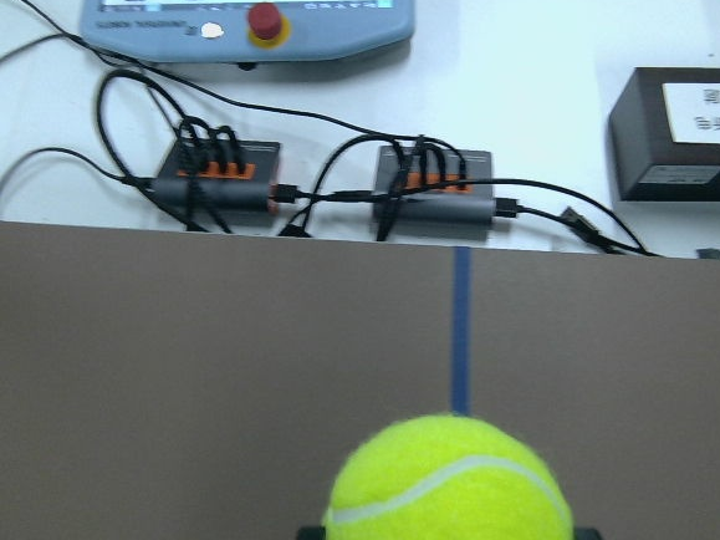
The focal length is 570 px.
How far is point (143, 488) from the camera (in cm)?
31.4
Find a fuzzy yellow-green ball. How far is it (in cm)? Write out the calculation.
Position in the image: (435, 477)
Endpoints: (337, 477), (553, 477)
Size in the image = 553 − 337 = 216 px
Real size ≈ 5.3 cm
Distance from the camera = focal length × real size ÷ size in the image = 570 × 5.3 ÷ 216 = 14.0 cm
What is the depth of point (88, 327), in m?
0.343
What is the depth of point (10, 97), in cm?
52.0
